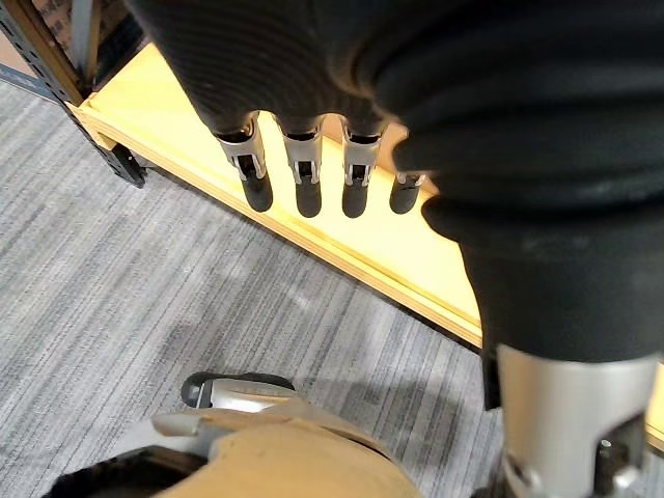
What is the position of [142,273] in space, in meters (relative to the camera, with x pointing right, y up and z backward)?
(-0.335, -0.024, -0.529)

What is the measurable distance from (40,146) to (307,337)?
573 millimetres

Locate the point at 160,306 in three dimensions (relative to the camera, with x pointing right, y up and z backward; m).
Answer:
(-0.301, -0.079, -0.523)

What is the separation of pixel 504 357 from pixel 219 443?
0.110 meters

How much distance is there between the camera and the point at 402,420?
580 mm

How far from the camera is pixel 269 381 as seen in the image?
1.744ft

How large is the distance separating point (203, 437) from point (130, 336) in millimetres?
472

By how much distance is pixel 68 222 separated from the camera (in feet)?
1.713

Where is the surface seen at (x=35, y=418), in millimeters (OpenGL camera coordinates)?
(-450, -235, -456)

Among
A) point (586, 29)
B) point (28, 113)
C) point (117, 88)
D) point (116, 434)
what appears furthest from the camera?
point (28, 113)

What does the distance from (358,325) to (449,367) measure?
20.7 centimetres

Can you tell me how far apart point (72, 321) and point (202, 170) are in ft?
1.077

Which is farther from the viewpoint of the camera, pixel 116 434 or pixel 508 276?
pixel 116 434

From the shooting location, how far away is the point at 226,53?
6.5 cm

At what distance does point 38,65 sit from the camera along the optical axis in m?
0.354

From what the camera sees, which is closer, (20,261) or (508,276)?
(508,276)

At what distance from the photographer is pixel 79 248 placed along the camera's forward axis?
516 mm

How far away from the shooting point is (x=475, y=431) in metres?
0.613

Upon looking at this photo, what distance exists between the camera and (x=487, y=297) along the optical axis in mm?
63

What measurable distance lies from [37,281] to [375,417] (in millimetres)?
599

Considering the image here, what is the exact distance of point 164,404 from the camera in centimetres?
49.7

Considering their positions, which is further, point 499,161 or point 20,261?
point 20,261

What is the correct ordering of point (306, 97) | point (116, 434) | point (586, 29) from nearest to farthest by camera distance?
point (586, 29), point (306, 97), point (116, 434)
